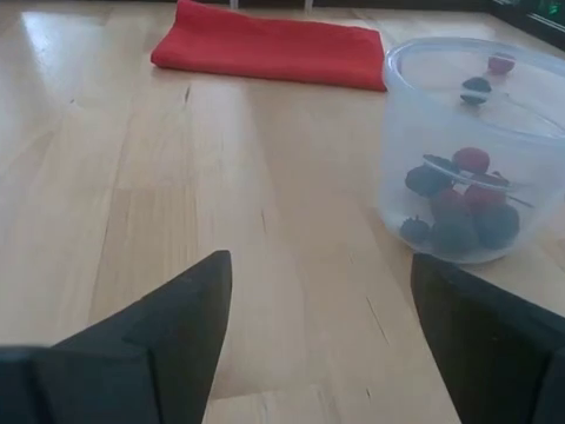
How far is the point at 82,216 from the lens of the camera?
8.45 inches

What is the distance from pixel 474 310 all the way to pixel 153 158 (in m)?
0.230

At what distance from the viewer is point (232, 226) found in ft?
0.707

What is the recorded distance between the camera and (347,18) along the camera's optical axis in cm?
54.9

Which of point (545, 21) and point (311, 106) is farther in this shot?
point (545, 21)

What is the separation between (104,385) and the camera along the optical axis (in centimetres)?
4.8

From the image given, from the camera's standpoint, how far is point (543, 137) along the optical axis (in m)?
0.139

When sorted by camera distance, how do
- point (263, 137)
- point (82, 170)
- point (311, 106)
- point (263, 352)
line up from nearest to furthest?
point (263, 352)
point (82, 170)
point (263, 137)
point (311, 106)

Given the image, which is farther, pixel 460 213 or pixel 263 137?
pixel 263 137

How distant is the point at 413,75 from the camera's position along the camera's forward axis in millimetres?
205

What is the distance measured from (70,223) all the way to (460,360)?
0.204m

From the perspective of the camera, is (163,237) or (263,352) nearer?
(263,352)

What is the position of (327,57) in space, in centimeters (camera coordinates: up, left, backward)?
(15.6, -4.6, -38.3)

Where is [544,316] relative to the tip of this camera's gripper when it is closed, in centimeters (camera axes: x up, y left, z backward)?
(0.0, -3.4, 4.2)

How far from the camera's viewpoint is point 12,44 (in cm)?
39.7

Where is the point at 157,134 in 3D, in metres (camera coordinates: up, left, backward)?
(0.057, 0.092, -0.282)

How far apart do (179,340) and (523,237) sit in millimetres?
193

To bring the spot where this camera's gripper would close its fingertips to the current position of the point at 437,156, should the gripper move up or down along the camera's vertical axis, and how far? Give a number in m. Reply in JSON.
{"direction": "up", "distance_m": 0.044}

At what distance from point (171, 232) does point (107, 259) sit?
0.112 ft

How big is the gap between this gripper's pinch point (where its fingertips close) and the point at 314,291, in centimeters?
7.9

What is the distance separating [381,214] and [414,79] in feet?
0.255

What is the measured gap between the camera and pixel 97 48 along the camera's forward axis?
40.0 centimetres

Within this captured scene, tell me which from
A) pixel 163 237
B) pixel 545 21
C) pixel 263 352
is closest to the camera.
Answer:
pixel 263 352

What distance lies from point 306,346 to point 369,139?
0.184 meters

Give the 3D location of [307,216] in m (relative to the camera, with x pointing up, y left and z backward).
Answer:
(-0.002, -0.015, -0.226)

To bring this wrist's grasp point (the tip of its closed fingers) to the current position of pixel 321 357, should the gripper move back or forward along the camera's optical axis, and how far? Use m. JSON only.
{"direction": "forward", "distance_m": 0.051}

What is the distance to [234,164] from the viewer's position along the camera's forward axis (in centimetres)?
26.0
